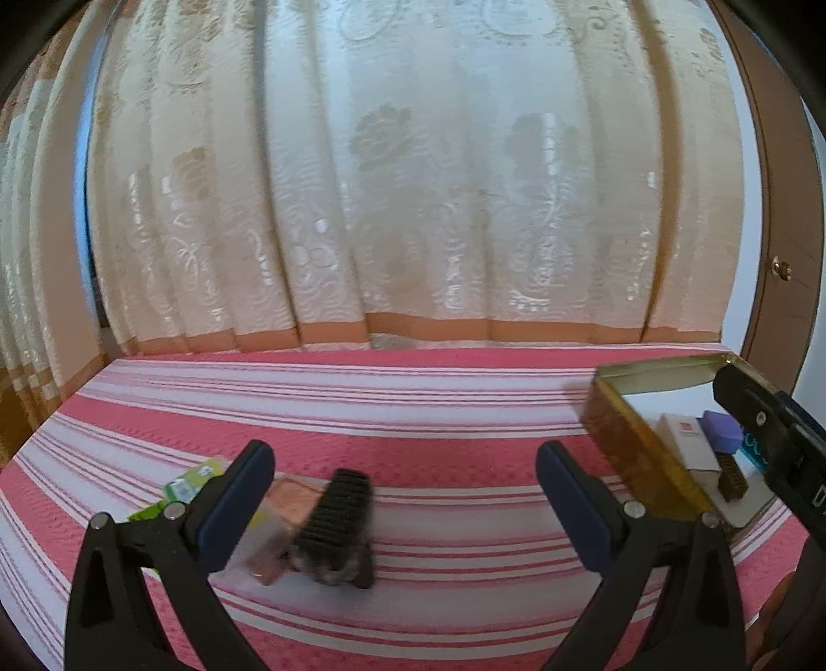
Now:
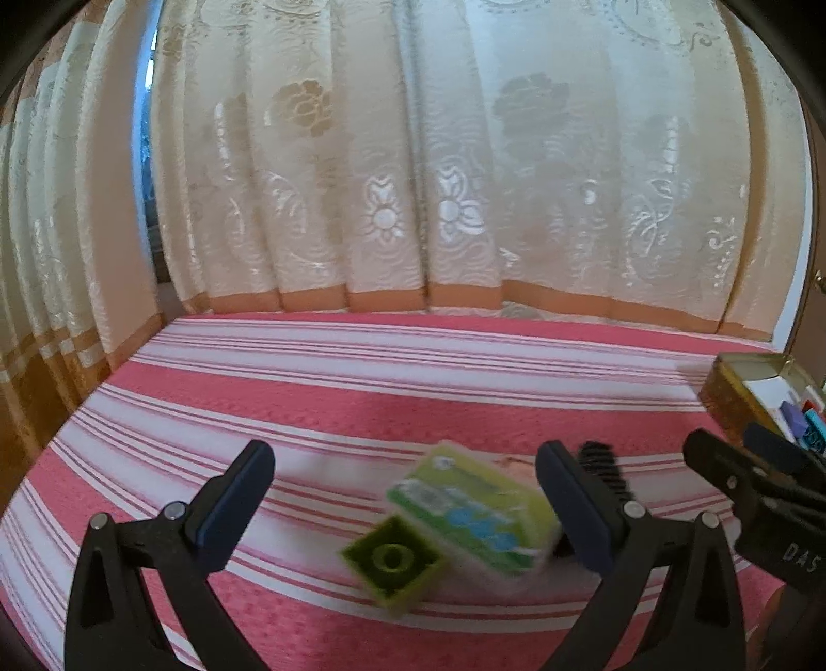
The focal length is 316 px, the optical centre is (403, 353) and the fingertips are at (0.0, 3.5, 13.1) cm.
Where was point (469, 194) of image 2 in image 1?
[314, 238]
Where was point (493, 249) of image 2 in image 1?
[345, 286]
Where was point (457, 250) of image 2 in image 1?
[312, 291]
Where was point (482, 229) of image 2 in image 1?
[332, 269]
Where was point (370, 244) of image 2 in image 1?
[242, 292]
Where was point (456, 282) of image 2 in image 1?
[318, 320]
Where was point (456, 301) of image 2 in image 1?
[323, 337]
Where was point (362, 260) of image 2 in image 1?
[239, 307]
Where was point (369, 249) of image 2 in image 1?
[243, 296]
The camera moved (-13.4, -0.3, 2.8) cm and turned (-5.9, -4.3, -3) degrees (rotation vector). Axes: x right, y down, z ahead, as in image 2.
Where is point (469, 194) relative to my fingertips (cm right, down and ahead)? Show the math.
Same point in image 1: (314, 238)
Lens distortion: too large to triangulate
Depth ≈ 29.1 cm
Right of the camera ≈ 6.7 cm
Down from the camera ≈ -16.3 cm
From the fingertips = (right, down, depth) - fingertips = (6.7, -16.3, 29.1) - (0.0, 3.5, 13.1) = (6.7, -19.8, 16.0) cm
Would closing now pinch that exact spot? no
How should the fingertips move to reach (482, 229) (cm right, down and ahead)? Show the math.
Same point in image 1: (332, 269)
Lens distortion: too large to triangulate
Depth ≈ 31.4 cm
Right of the camera ≈ 8.5 cm
Down from the camera ≈ -13.2 cm
From the fingertips = (right, down, depth) - fingertips = (8.5, -13.2, 31.4) - (0.0, 3.5, 13.1) = (8.5, -16.7, 18.3) cm
Would closing now pinch that exact spot? no
